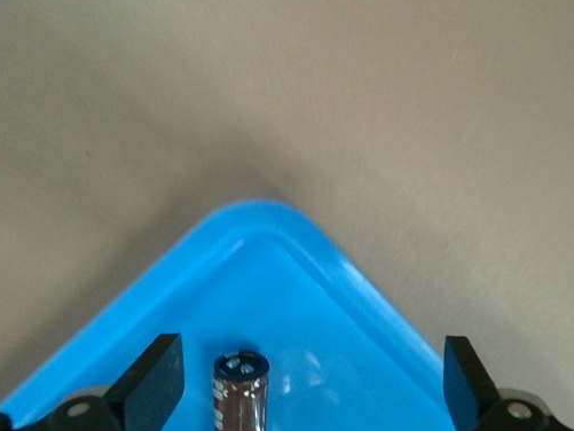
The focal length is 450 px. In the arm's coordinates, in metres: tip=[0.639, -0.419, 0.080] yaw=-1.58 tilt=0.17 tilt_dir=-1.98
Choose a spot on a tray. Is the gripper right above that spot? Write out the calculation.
Tray: at (254, 279)
Going straight down, the gripper lands at: (300, 284)
Offset right in the picture: about -0.024 m
Offset up in the picture: about 0.005 m
Picture right, in the arm's axes = (cos(yaw), sin(yaw)) = (cos(-1.58), sin(-1.58)) = (-0.009, -1.000)
Picture up, in the arm's axes = (-sin(yaw), cos(yaw)) = (1.000, -0.009)
Move = offset right * picture right + offset up * picture up = -0.024 * (-0.009, -1.000) + 0.005 * (1.000, -0.009) = (0.005, 0.024) m
Target = tip + move = (0.639, -0.419) + (0.005, 0.024) = (0.644, -0.395) m
Distance to move = sqrt(0.005^2 + 0.024^2) = 0.025 m
Lined up (within 0.02 m)? 0.025 >= 0.02, so no
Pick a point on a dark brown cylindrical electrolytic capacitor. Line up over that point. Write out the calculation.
Dark brown cylindrical electrolytic capacitor: at (240, 373)
Going straight down, the gripper lands at: (300, 284)
Offset right in the picture: about -0.034 m
Offset up in the picture: about -0.039 m
Picture right, in the arm's axes = (cos(yaw), sin(yaw)) = (cos(-1.58), sin(-1.58)) = (-0.009, -1.000)
Picture up, in the arm's axes = (-sin(yaw), cos(yaw)) = (1.000, -0.009)
Move = offset right * picture right + offset up * picture up = -0.034 * (-0.009, -1.000) + (-0.039) * (1.000, -0.009) = (-0.039, 0.034) m
Target = tip + move = (0.639, -0.419) + (-0.039, 0.034) = (0.600, -0.385) m
Distance to move = sqrt((-0.039)^2 + 0.034^2) = 0.052 m
Lined up before the move (within 0.02 m)? 0.052 >= 0.02, so no
